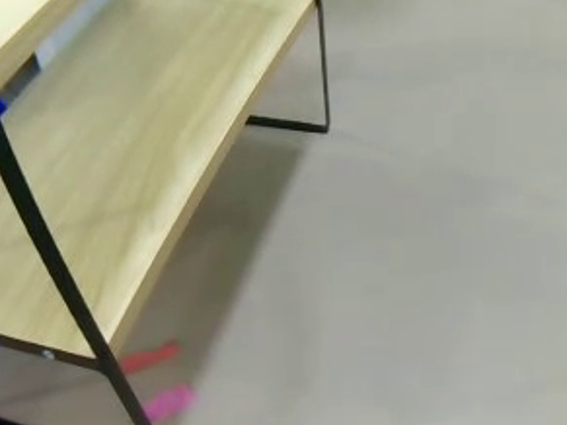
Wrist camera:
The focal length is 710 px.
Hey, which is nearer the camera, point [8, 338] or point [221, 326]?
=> point [8, 338]
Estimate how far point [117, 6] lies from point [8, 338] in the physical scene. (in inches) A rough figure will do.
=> around 15 inches
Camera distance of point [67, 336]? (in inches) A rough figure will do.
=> around 15 inches
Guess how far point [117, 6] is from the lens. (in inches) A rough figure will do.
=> around 26 inches
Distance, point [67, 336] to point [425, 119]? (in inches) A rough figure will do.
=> around 19 inches
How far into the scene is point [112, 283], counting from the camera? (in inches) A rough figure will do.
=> around 16 inches
